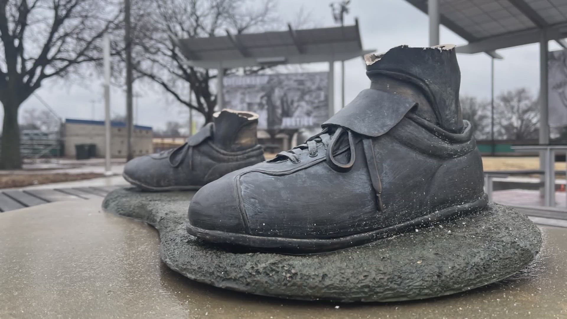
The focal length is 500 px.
- est. length of the bronze shoe sculpture @ (x=357, y=168): 30 cm.
- gripper opening for the second bronze shoe @ (x=200, y=155): 10 cm.
- the shoe sole @ (x=331, y=242) length estimate: 30 cm.
- the bronze shoe sculpture @ (x=357, y=168)–the textured concrete base @ (x=351, y=267) distance: 11 cm.
